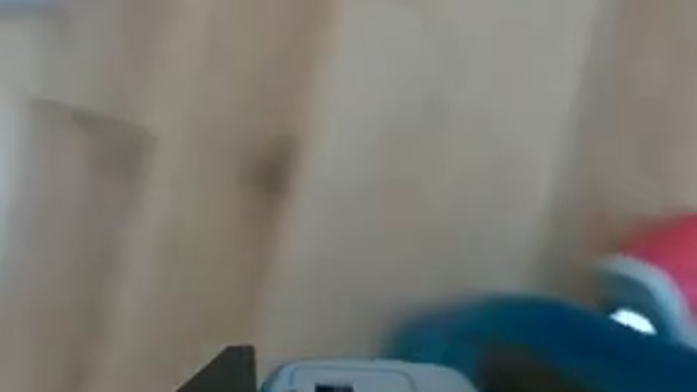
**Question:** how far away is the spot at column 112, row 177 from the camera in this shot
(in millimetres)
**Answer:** Around 229 millimetres

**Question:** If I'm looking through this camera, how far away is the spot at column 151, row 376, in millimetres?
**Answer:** Around 229 millimetres

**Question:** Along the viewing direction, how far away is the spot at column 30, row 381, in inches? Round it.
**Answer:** Around 9 inches

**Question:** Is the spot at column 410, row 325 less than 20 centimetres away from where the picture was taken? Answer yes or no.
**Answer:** No

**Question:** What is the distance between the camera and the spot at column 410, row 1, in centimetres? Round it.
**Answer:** Around 26 centimetres

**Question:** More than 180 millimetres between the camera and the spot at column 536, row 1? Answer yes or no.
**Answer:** Yes

